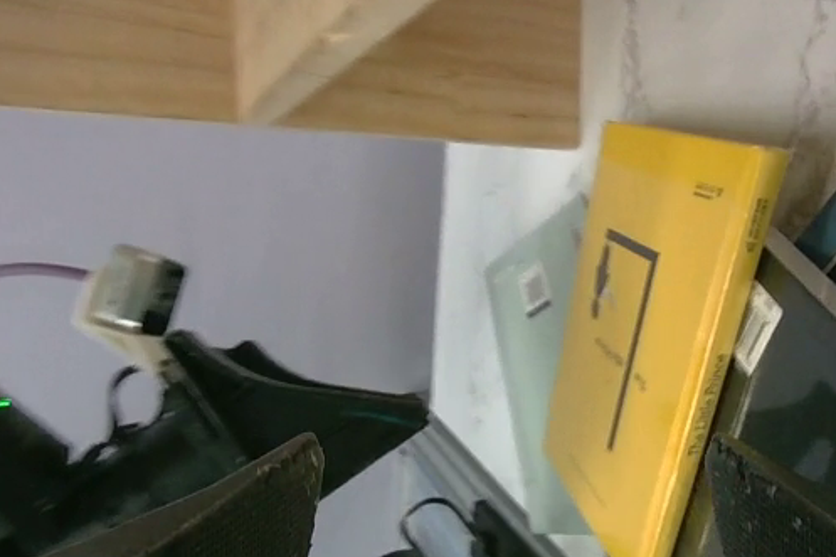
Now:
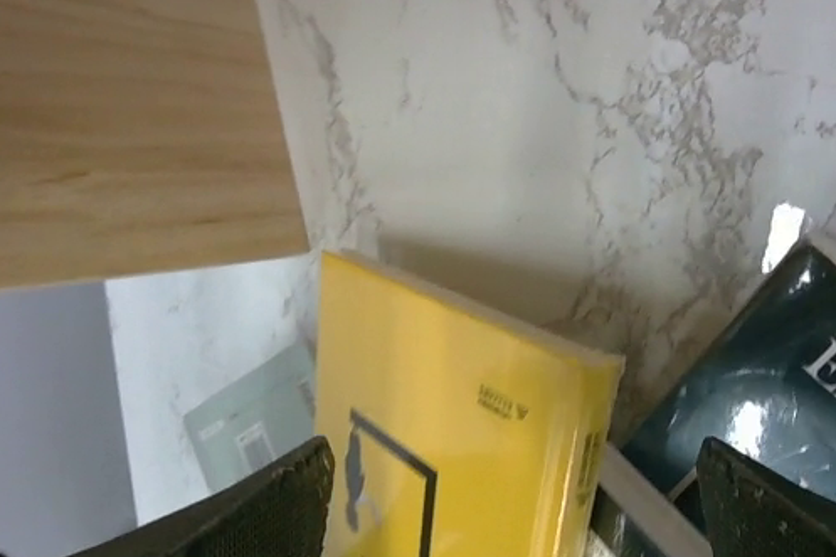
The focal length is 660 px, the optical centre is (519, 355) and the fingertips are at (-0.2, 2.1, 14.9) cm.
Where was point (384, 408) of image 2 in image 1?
[629, 221]
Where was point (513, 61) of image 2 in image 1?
out of view
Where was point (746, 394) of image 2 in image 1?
out of view
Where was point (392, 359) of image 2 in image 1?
[641, 182]
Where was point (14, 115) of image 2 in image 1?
[433, 35]
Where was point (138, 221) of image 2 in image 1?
[481, 108]
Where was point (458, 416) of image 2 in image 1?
[678, 209]
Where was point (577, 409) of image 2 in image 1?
[754, 180]
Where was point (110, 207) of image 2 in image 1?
[468, 97]
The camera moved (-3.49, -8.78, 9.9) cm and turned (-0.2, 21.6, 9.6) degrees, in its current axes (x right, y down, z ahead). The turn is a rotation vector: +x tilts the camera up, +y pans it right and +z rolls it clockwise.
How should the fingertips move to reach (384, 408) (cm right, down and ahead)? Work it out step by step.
In image 1: (629, 221)
Lens distortion: small
Corrected for the turn = (629, 221) rotated by (0.2, -21.6, -9.6) degrees = (353, 221)
Disparity in y = 221 - 408 = -187 px
Pixels from centre = 221 - 355 = -134 px
Depth = (focal length * move down - pixels from centre * move ahead) / disparity = (660 * (-8.78) - (-134) * 9.9) / (-187) = (-5794.8 - (-1326.6)) / (-187) = -4468.2 / (-187) = 23.9 cm
Right of the camera = (x - centre x) * depth / focal length = (384 - 519) * 23.9 / 660 = -4.9 cm
Down from the camera = (y - centre y) * depth / focal length = (408 - 355) * 23.9 / 660 = 1.9 cm
From the fingertips = (right, down, depth) - fingertips = (-4.9, 1.9, 23.9) - (-0.2, 2.1, 14.9) = (-4.7, -0.2, 9.0) cm
Is that point where the fingertips would close? no
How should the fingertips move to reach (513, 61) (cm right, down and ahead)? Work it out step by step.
In image 1: out of view, so can't triangulate
Depth ≈ 22.1 cm
Right of the camera = (x - centre x) * depth / focal length = (513 - 519) * 22.1 / 660 = -0.2 cm
Down from the camera = (y - centre y) * depth / focal length = (61 - 355) * 22.1 / 660 = -9.8 cm
From the fingertips = (right, down, depth) - fingertips = (-0.2, -9.8, 22.1) - (-0.2, 2.1, 14.9) = (0.0, -11.9, 7.2) cm
Is that point where the fingertips would close? no
